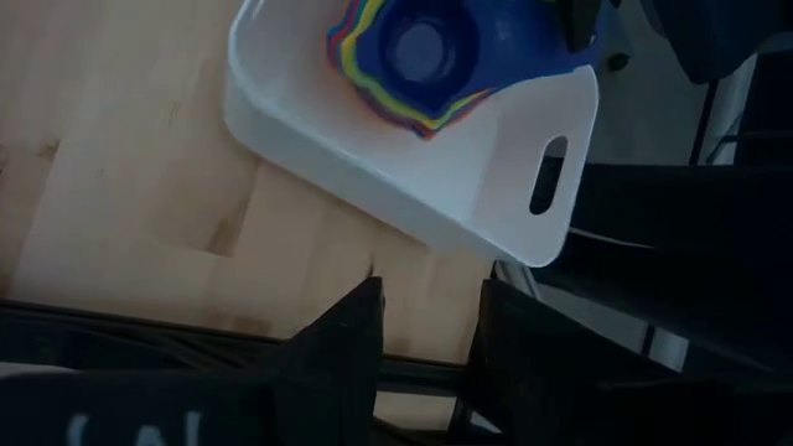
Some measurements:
How far is the white basket at pixel (447, 186) beyond where the jaws currently end, along the gripper axis? In m, please. Digits only.
0.212
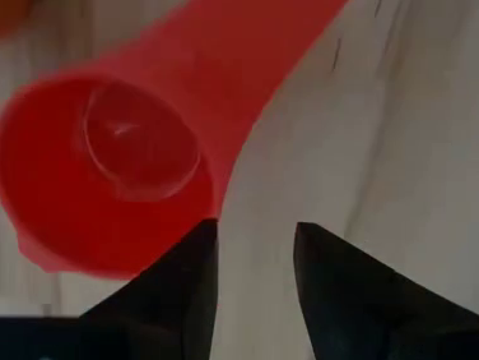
How far is the red measuring cup at pixel (121, 134) beyond where the jaws currently end, along the gripper axis? In m, please. Digits only.
0.064
